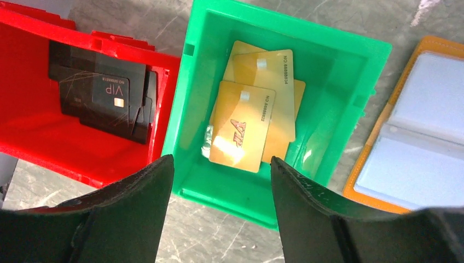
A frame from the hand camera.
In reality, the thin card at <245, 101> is 5 centimetres wide.
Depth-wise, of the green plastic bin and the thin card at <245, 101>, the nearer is the green plastic bin.
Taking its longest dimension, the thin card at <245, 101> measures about 8 centimetres.
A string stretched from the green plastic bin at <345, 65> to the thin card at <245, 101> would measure 9 centimetres.
